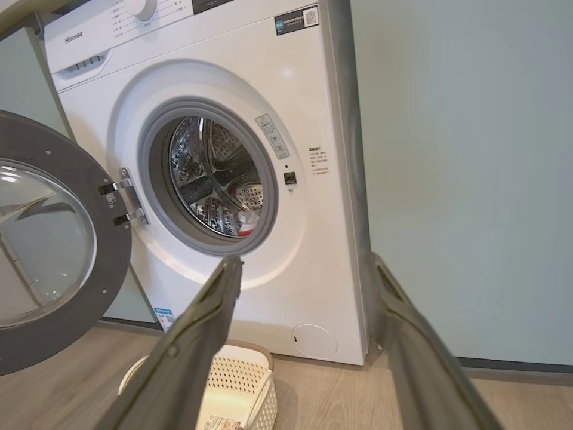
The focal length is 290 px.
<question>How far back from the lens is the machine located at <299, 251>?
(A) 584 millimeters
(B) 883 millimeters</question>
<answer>A</answer>
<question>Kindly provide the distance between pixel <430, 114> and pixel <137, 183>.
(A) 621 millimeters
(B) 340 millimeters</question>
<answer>A</answer>
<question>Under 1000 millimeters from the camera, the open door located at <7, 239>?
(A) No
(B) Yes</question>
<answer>B</answer>
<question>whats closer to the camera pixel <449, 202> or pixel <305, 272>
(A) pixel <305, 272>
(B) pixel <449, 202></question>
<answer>B</answer>
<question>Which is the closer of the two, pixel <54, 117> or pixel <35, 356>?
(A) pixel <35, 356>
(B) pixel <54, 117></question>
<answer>A</answer>
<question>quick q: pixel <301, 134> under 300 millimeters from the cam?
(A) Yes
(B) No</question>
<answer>B</answer>
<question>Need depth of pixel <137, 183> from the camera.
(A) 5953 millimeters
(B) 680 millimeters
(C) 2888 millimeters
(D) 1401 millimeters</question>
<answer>B</answer>
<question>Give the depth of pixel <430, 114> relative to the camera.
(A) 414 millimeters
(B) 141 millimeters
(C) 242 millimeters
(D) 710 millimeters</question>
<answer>A</answer>
